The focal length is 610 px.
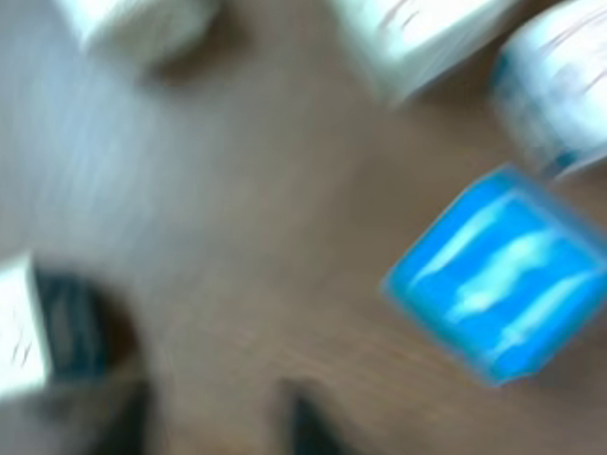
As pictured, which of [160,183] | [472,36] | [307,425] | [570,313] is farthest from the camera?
[160,183]

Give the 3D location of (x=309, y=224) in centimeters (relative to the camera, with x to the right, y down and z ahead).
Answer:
(0.1, -0.1, 16.1)

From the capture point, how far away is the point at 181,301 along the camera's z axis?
0.16m

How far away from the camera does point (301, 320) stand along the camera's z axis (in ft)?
0.52

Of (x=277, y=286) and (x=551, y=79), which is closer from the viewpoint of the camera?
(x=551, y=79)

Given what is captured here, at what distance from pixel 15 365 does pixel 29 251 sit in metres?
0.05

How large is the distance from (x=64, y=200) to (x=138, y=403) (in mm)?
108

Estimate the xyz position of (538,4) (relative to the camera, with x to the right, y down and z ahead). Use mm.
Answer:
(59, -57, 160)

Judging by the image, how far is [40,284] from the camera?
0.464 ft

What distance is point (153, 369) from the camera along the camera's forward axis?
16.2cm

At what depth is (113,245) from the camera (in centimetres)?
16.8

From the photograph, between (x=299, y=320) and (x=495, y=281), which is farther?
(x=299, y=320)

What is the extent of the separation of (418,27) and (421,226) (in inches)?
1.95

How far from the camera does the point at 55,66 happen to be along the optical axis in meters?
0.18

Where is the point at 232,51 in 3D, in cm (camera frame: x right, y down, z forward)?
(-2.0, -5.0, 17.0)

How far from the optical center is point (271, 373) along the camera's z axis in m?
0.16

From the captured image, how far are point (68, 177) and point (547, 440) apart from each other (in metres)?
0.14

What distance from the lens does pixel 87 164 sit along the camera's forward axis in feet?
0.56

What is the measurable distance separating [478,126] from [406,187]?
2.3 cm

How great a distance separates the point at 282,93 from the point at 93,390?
0.10 meters

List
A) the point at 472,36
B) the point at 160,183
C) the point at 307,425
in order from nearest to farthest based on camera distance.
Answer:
1. the point at 307,425
2. the point at 472,36
3. the point at 160,183

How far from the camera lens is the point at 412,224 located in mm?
158

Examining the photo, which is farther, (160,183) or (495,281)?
(160,183)
